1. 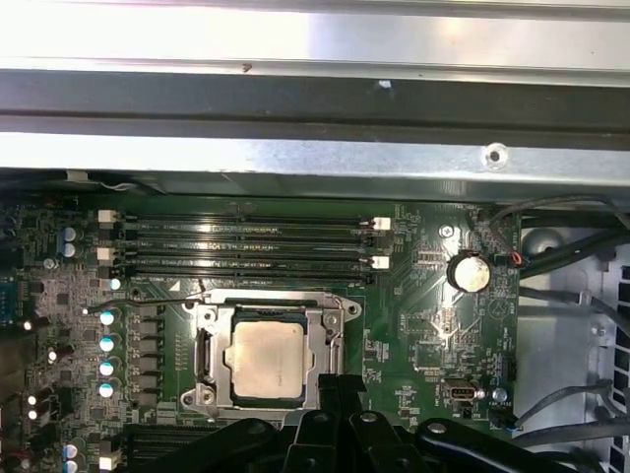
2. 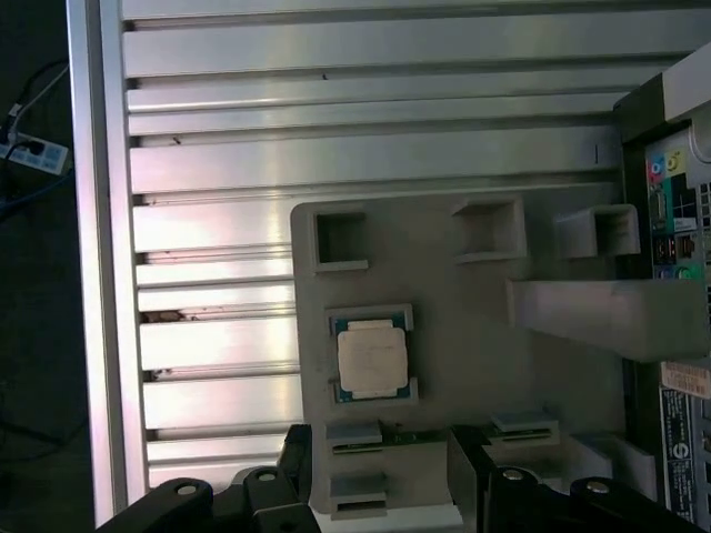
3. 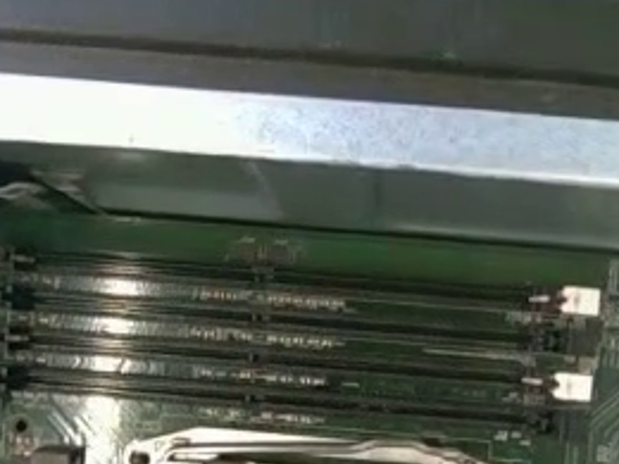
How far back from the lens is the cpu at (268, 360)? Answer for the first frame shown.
The cpu at (268, 360) sits about 22.1 cm away.

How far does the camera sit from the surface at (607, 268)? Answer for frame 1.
Roughly 24.2 cm.

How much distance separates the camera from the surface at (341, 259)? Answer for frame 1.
22.5 cm, roughly.

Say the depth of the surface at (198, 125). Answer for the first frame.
The surface at (198, 125) sits about 7.5 cm away.

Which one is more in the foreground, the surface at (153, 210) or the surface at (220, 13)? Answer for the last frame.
Should be the surface at (220, 13).

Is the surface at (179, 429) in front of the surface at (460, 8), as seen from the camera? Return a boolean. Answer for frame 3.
False

